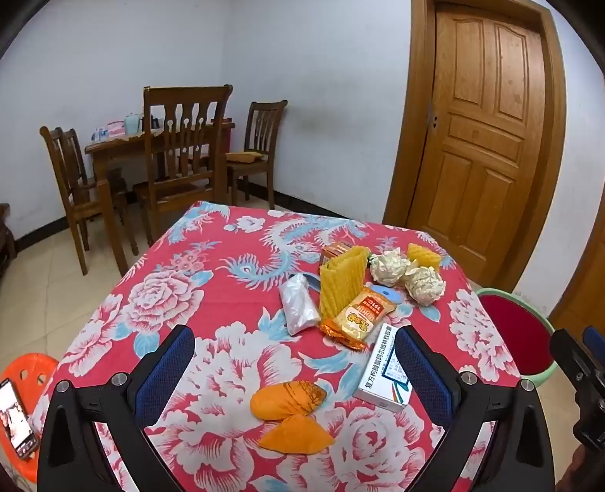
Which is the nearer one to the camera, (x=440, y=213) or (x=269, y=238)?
(x=269, y=238)

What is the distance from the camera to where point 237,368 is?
7.88 inches

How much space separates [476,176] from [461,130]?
312mm

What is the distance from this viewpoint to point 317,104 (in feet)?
4.988

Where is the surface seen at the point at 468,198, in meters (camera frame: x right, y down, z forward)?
(1.083, -0.324, 1.264)

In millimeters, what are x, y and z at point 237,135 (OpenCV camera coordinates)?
(-624, -1088, 2101)

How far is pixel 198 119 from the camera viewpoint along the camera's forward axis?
88.6 centimetres

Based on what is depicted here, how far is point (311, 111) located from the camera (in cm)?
157.2

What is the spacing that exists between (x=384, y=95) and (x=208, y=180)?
1148 mm

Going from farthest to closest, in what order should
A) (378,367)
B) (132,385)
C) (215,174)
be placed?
(215,174) > (378,367) > (132,385)

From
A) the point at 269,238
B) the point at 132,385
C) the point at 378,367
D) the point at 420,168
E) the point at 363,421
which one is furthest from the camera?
the point at 420,168

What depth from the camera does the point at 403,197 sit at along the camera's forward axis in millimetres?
1447

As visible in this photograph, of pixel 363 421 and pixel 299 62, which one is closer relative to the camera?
pixel 363 421

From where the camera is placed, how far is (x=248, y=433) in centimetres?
14.5

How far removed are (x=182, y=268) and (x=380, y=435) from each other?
0.328 meters

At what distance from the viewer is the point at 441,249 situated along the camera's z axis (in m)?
0.468

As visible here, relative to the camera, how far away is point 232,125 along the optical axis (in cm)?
119.6

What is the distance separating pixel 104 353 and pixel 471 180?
5.761 feet

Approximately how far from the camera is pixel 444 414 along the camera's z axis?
0.054 m

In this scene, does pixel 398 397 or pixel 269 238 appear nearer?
pixel 398 397

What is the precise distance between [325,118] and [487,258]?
147.6 cm

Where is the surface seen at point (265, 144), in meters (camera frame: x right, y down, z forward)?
(-0.291, -0.820, 1.801)

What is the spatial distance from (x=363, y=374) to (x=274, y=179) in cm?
200.1
